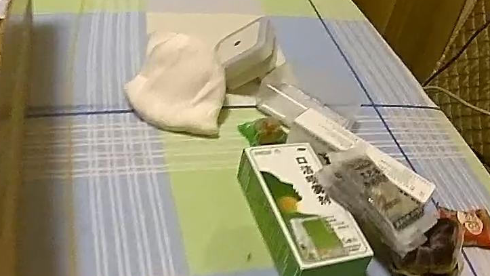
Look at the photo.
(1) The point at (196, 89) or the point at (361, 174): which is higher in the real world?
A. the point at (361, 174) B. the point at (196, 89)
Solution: A.
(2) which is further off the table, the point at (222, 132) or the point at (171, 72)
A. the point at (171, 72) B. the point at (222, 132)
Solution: A.
